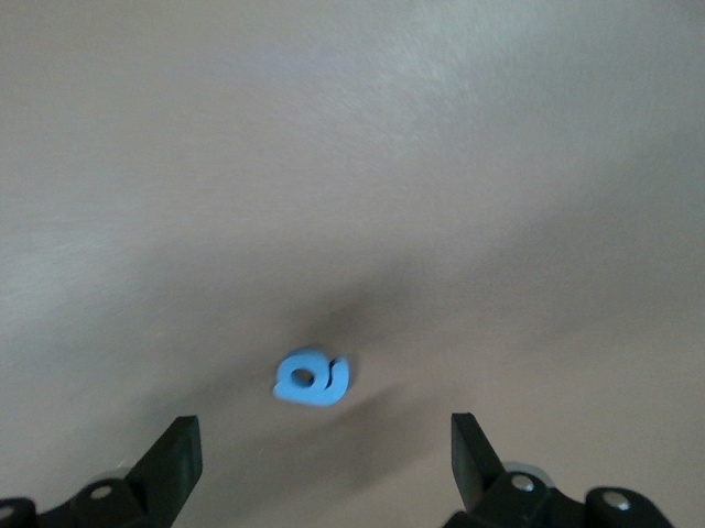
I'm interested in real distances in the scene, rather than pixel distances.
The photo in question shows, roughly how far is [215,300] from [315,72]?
111mm

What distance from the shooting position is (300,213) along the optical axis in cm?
19.1

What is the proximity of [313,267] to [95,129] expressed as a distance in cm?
11.0

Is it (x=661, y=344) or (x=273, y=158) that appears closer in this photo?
(x=273, y=158)

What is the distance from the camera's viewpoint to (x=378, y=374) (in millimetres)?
208

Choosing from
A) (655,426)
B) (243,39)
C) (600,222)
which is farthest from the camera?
(655,426)

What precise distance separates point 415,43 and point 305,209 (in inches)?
3.36

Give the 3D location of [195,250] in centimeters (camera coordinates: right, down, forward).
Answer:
(-7.2, -0.7, 19.1)

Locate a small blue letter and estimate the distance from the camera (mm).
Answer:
(312,378), 206 mm

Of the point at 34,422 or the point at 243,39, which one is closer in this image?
the point at 243,39

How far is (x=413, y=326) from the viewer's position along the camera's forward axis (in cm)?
20.4

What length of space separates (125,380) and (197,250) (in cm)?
7.3

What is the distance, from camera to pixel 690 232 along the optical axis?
203mm

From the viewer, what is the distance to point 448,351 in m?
0.207

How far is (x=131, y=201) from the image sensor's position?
186 millimetres

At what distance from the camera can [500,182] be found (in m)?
0.194

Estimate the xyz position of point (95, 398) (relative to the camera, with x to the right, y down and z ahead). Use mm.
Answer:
(-124, 64, 201)

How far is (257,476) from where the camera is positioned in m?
0.214
